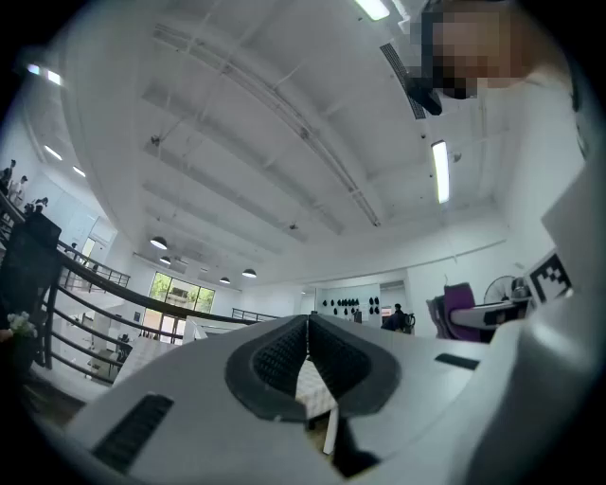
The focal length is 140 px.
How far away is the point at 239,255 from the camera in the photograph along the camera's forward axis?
5.883 metres

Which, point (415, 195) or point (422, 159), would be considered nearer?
point (422, 159)

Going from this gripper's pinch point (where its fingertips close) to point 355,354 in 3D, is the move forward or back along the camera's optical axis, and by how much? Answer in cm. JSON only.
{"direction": "back", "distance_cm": 5.3}

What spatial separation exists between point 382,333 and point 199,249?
7327 mm

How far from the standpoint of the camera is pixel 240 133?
2.020 m

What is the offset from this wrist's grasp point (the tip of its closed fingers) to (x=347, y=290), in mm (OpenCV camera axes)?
(1712, 1902, 5412)

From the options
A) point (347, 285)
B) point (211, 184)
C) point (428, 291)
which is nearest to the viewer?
point (428, 291)

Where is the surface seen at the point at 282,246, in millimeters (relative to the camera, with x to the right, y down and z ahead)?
(-891, 168, 5644)

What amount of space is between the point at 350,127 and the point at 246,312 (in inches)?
282.69

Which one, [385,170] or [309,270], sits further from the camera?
[309,270]

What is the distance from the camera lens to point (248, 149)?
2322 millimetres

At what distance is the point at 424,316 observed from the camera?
2.198m

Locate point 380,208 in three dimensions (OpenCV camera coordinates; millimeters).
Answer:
(1778, -798, 3089)

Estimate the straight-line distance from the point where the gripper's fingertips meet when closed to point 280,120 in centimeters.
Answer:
238.6

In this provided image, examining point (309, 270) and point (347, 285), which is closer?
point (309, 270)

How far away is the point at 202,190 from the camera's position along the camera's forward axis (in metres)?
3.247

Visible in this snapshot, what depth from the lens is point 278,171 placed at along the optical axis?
278.8 cm

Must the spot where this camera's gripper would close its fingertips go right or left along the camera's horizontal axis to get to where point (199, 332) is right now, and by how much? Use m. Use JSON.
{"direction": "left", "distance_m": 0.426}

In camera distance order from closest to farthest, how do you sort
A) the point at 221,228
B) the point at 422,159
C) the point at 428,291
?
the point at 422,159, the point at 428,291, the point at 221,228

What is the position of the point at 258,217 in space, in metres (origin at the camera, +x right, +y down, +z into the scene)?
(-1.349, -0.727, 3.949)

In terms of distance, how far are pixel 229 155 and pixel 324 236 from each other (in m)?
3.556

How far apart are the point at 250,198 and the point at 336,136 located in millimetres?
2638

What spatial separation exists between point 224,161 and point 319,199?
2.339m

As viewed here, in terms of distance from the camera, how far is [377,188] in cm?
267.6

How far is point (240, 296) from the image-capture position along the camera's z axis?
649.1 cm

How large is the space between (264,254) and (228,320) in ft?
16.151

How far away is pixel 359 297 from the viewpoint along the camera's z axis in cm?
507.1
